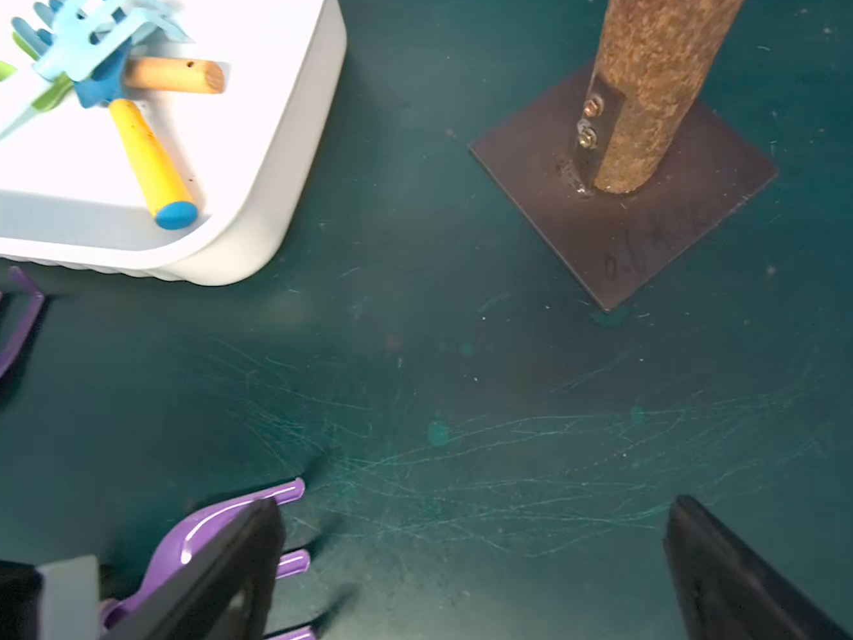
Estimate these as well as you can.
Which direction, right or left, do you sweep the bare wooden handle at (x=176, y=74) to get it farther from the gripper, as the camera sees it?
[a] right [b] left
b

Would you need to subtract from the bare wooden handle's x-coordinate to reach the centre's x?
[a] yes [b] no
b

